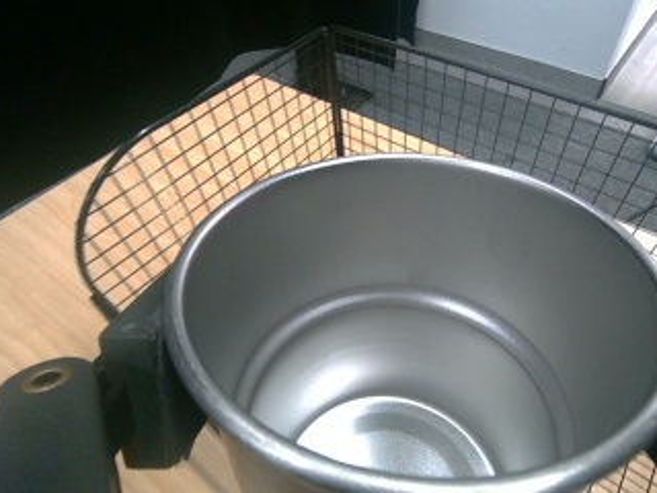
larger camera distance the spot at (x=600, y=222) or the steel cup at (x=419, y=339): the steel cup at (x=419, y=339)
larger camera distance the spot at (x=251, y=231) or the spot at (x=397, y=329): the spot at (x=397, y=329)
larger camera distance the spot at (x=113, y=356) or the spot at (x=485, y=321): the spot at (x=485, y=321)
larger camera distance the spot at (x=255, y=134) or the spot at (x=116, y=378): the spot at (x=255, y=134)
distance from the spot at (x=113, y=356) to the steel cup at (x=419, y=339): 8.1 centimeters
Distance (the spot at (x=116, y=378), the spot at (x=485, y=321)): 8.6 centimeters
